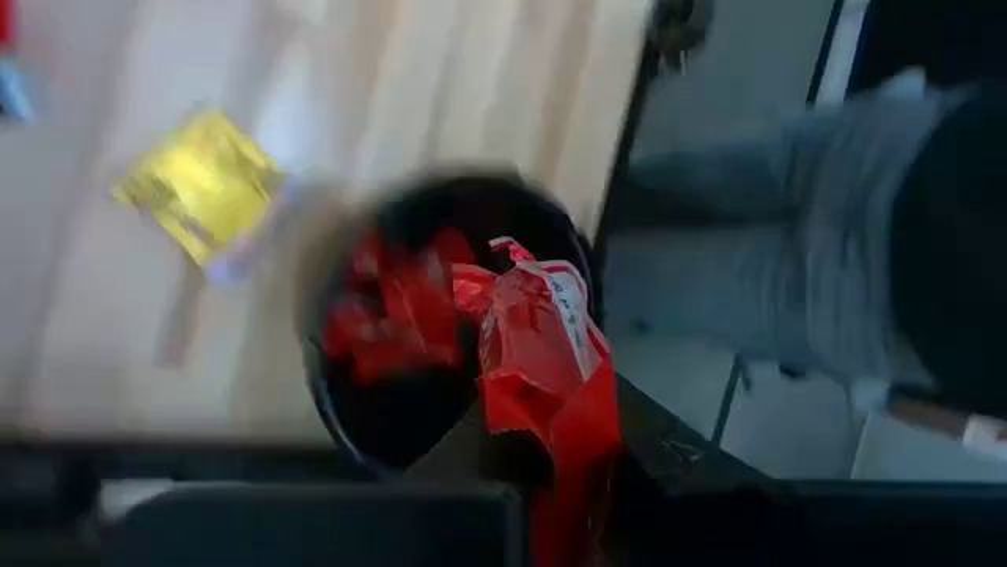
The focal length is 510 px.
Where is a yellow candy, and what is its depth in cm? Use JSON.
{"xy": [205, 180], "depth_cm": 29.7}
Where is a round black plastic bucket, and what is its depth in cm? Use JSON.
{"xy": [389, 418], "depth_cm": 35.7}
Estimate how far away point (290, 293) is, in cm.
34.8
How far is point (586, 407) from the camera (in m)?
0.080
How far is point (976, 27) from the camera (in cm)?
182.7
